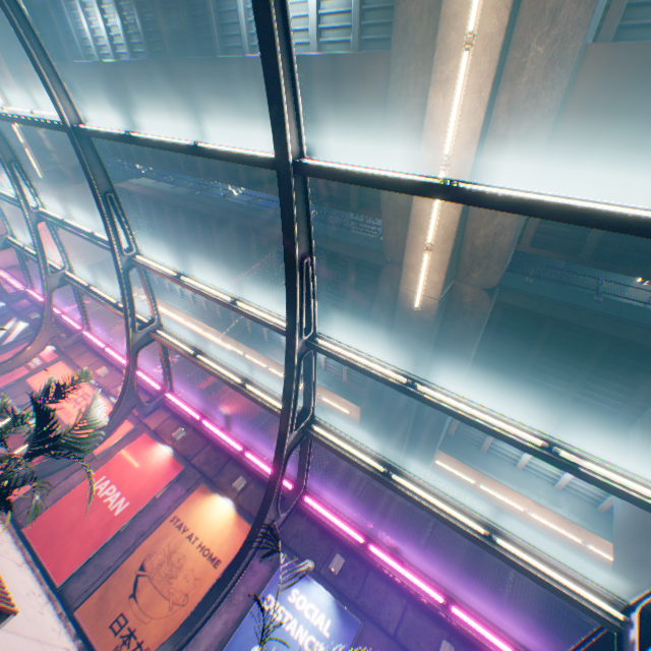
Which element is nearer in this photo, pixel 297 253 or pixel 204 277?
pixel 297 253

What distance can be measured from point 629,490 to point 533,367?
10.2m

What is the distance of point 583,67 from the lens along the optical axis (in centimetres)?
747

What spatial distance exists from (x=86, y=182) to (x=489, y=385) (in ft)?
109

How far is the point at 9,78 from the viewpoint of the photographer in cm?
2223

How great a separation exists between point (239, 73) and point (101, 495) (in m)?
16.4

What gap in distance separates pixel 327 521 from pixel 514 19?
13.4 meters

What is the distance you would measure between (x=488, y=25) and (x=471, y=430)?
1669cm

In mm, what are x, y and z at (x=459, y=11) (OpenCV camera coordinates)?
(2923, -6858, 7113)

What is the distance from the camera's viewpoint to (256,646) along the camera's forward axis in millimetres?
8289

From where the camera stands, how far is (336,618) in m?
8.68

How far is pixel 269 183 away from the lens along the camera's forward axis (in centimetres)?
1691

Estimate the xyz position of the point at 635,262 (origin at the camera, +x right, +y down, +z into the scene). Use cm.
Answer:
(973, -197, 1023)

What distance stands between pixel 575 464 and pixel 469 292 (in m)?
7.90

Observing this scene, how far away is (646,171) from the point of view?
8.90m

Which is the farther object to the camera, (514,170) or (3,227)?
(3,227)

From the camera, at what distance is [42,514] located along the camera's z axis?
35.6ft

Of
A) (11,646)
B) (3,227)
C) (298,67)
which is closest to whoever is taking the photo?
(11,646)

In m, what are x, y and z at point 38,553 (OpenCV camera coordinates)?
(-8.79, 6.98, 9.95)

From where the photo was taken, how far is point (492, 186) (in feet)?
12.3

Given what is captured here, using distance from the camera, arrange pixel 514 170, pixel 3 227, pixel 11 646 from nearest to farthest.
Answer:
pixel 11 646, pixel 514 170, pixel 3 227

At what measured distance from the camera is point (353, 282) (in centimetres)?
1722
